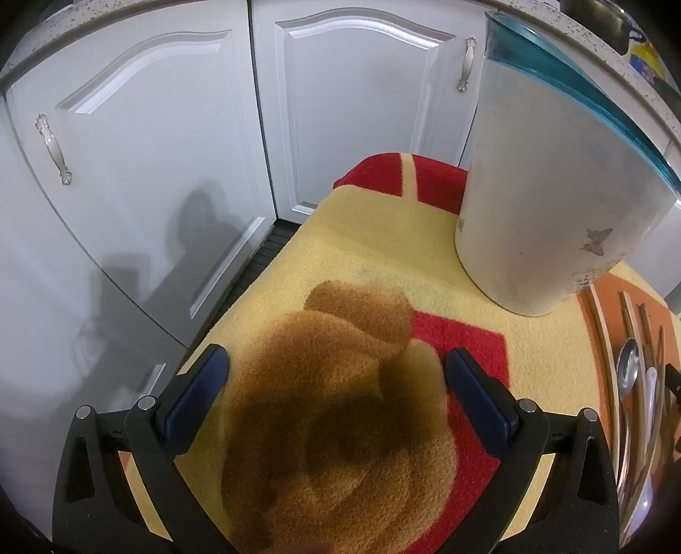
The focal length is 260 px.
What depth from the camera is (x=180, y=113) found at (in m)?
0.310

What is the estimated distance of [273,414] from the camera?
0.094 m

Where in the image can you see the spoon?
(629, 366)

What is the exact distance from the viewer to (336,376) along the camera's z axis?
0.345 ft

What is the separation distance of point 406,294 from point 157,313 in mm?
484

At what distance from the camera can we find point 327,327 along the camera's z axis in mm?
118

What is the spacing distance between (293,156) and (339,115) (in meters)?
0.174

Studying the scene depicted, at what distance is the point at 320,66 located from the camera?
0.378 metres

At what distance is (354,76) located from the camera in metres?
0.379

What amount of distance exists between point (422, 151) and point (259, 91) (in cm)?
37.8

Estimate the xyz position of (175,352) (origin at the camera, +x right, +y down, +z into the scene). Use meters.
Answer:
(-0.367, 0.167, 0.500)

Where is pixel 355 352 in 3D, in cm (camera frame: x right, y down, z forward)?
(0.8, 3.2, 11.1)

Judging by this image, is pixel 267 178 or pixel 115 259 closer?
pixel 115 259

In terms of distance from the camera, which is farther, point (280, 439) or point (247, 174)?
point (247, 174)

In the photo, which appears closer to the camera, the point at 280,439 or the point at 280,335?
the point at 280,439

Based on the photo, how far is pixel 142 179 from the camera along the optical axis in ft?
0.983

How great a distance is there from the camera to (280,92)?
0.450m

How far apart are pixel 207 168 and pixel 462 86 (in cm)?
49.1
